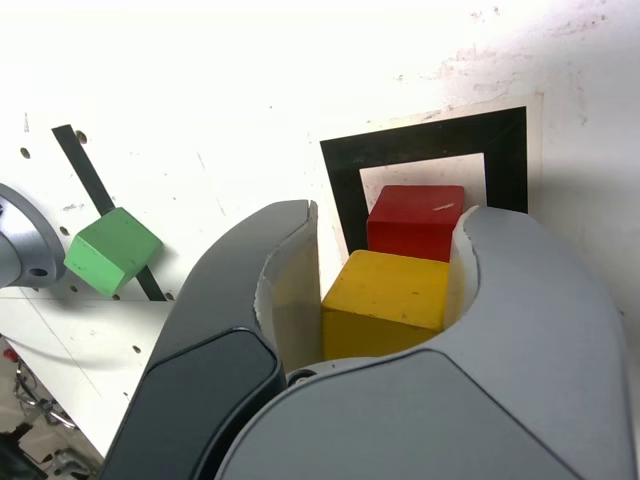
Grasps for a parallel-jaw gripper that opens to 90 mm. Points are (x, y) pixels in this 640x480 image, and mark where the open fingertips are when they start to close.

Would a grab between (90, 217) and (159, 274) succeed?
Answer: Yes

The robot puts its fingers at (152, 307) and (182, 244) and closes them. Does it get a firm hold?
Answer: No

